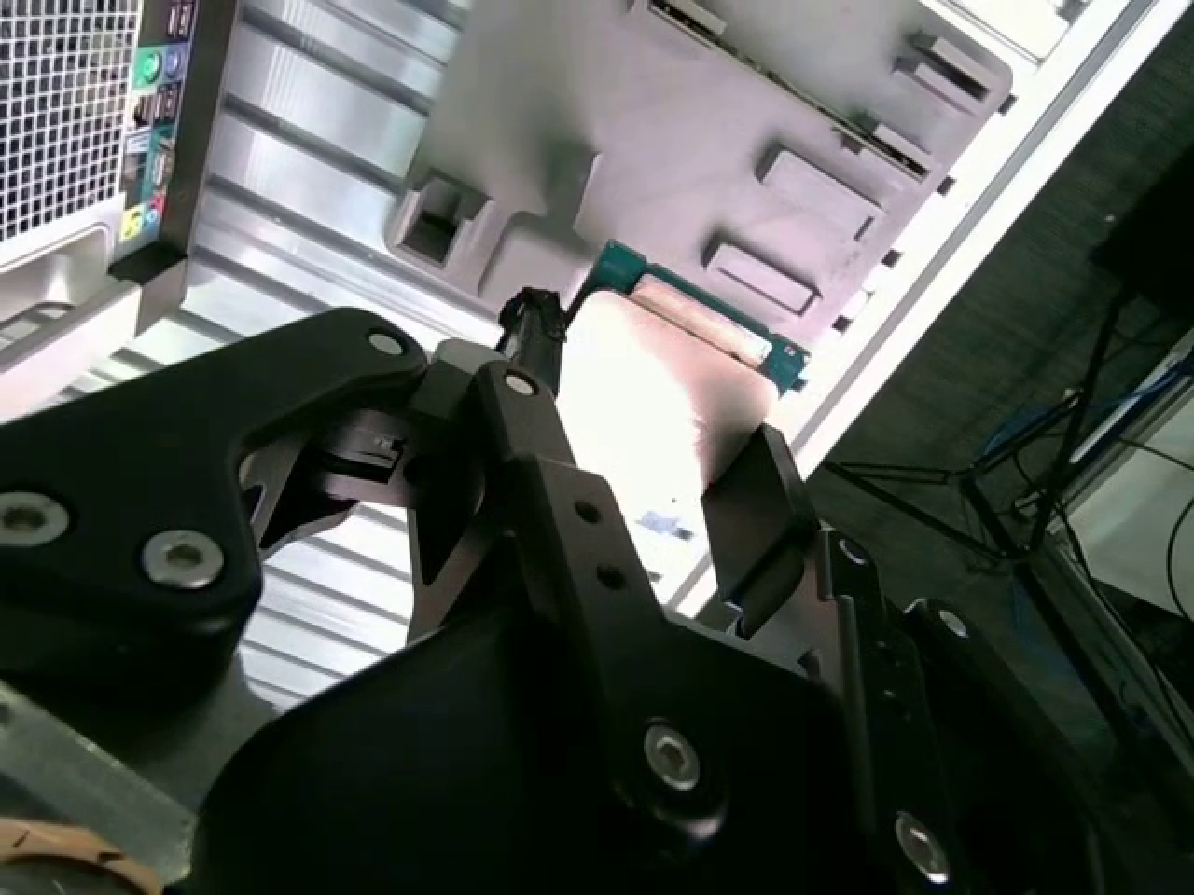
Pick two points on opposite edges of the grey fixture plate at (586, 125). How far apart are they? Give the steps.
True span ≈ 23.3 cm
Opposite edges: (432, 118), (941, 184)
Span in pixels = √((941 - 432)² + (184 - 118)²) = 513 px
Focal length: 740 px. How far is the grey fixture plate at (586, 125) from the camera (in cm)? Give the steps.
Distance = focal length · true span / span in pixels = 740 · 23.3 / 513 = 33.6 cm
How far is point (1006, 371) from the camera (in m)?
1.298
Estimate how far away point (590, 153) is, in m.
0.336
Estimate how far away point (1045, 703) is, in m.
1.736
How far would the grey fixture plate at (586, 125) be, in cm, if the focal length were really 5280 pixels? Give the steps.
Distance = focal length · true span / span in pixels = 5280 · 23.3 / 513 = 239.8 cm
